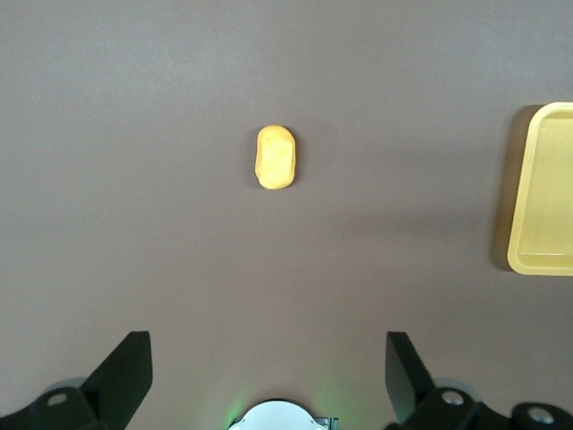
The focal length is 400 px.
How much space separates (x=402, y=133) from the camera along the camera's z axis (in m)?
0.574

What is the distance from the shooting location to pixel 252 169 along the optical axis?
0.599 m

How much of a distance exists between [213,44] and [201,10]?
0.153ft

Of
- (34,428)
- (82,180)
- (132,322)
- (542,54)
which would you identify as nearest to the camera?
(34,428)

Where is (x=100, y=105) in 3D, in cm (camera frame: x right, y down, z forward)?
(-27.3, -16.1, 58.4)

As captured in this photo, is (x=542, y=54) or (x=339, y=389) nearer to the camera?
(x=542, y=54)

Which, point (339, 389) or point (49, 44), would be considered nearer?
point (49, 44)

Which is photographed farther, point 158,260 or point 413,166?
point 158,260

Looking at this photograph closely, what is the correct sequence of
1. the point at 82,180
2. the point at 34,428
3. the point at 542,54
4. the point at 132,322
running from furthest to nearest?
the point at 132,322 > the point at 82,180 > the point at 542,54 > the point at 34,428

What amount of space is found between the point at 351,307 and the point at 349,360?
0.099m

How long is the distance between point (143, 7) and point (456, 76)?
446mm

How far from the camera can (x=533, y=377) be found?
0.663m

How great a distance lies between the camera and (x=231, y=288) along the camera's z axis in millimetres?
651

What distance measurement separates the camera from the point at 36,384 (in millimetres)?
720

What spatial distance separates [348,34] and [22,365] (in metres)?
0.773

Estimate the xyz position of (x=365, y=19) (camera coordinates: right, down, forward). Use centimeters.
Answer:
(10.8, -26.8, 53.6)

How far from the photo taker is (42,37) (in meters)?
0.563

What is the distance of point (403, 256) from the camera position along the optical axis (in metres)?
0.622

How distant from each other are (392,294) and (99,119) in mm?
524

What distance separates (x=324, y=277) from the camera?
0.638m

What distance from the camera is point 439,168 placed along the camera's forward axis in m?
0.584

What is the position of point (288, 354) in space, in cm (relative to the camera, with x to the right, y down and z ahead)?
(0.4, 23.6, 67.7)

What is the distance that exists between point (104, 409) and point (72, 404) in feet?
0.051
